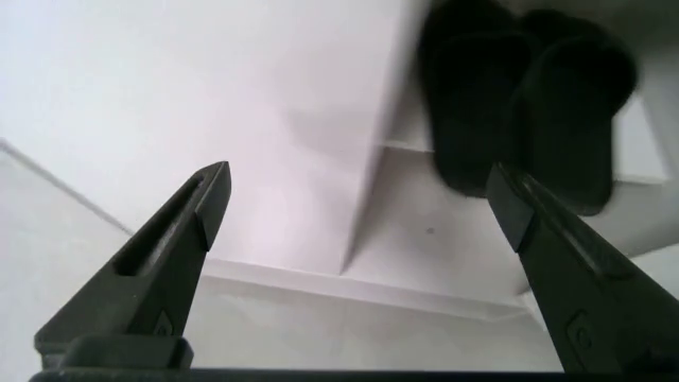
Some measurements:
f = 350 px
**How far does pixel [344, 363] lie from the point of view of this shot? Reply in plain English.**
Around 49.0 centimetres.

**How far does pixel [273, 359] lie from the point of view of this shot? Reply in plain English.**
About 48.8 centimetres from the camera.

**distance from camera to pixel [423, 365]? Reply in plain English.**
I'd estimate 49.2 centimetres.

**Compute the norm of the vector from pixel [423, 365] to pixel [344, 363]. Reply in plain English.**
Just about 11.4 centimetres.

